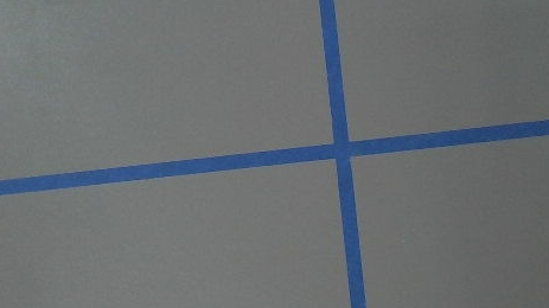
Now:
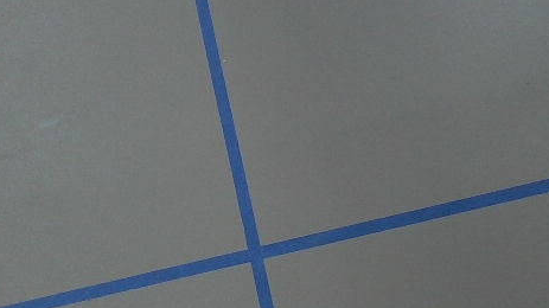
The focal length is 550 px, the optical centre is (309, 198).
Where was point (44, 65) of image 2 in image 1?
out of view
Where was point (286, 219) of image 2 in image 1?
[382, 115]
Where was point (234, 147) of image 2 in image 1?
[330, 22]
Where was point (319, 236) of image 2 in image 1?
[418, 138]
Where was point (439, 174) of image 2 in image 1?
out of view
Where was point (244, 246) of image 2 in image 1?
[330, 141]
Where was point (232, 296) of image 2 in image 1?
[311, 195]
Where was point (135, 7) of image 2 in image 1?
out of view
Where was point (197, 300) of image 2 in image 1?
[270, 194]
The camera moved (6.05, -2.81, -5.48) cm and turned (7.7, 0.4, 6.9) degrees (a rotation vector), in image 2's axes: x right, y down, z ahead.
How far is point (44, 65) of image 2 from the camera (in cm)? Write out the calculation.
Match in image 1: out of view, so can't triangulate
Estimated depth: about 45.9 cm
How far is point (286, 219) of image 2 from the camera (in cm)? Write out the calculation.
Match in image 1: (382, 115)
Lens distortion: small
With the camera's turn undone = (382, 115) rotated by (-7.7, -0.4, -6.9) degrees = (371, 182)
Shift in x = 371 - 286 = 85 px
Pixels from centre = 371 - 309 = 62 px
Depth = (focal length * move right - pixels from centre * move ahead) / shift = (550 * 6.05 - 62 * (-5.48)) / 85 = (3327.5 - (-339.76)) / 85 = 3667.26 / 85 = 43.1 cm
